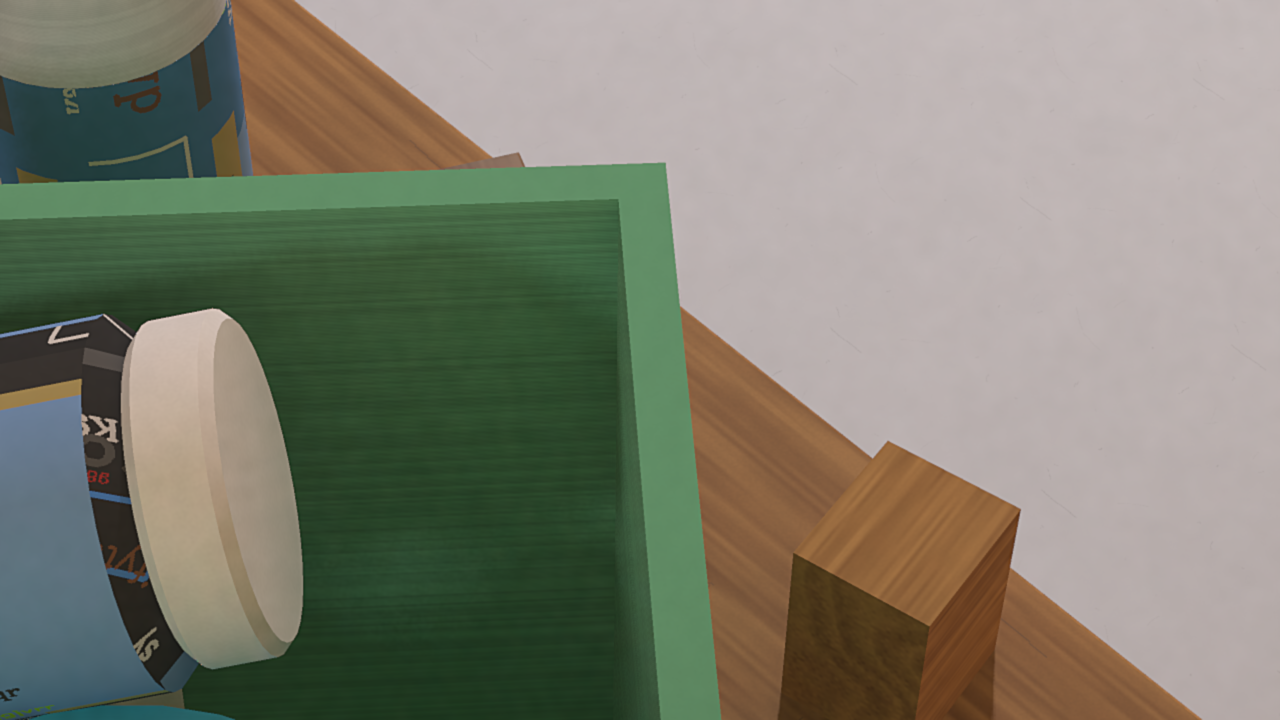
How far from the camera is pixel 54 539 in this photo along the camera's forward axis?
0.411m

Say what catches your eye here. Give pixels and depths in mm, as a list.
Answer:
- jar (139,511): 414 mm

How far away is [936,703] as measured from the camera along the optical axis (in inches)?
23.41

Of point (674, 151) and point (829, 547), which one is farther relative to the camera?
point (674, 151)

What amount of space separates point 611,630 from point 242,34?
26.9 centimetres

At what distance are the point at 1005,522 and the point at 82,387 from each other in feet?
0.768

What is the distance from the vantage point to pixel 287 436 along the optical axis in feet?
1.696

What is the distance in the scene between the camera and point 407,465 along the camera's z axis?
1.724 feet

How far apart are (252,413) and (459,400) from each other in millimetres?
73

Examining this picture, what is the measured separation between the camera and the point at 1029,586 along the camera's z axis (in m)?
0.632

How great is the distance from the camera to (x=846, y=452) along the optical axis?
0.660 meters

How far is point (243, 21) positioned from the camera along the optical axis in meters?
0.767

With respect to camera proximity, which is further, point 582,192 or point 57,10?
point 57,10

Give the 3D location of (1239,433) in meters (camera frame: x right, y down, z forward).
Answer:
(0.399, 0.049, 1.771)

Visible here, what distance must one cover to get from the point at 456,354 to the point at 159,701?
9.0 centimetres

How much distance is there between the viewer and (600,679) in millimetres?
582

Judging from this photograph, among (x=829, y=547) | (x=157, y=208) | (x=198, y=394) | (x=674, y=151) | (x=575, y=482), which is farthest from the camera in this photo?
(x=674, y=151)

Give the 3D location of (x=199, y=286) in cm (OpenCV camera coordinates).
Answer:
(-8.0, -1.3, 48.5)
